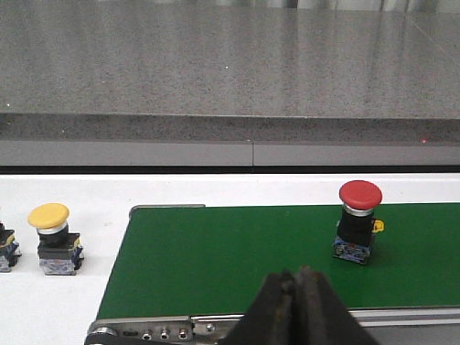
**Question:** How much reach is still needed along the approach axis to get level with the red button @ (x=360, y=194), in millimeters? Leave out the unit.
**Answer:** 282

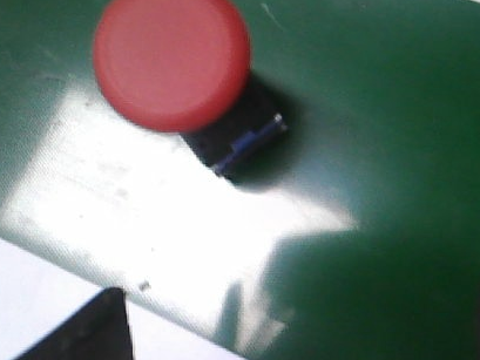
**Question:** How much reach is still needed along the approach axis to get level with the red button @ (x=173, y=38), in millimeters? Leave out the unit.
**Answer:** 31

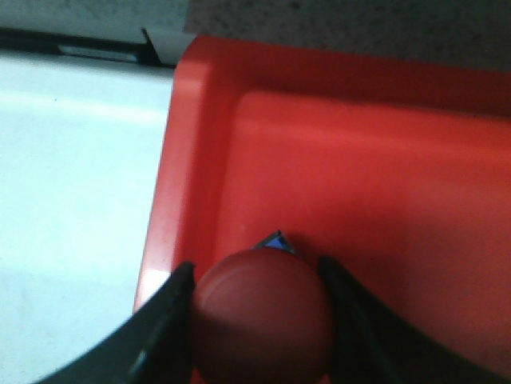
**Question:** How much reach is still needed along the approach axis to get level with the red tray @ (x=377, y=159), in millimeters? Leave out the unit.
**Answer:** 81

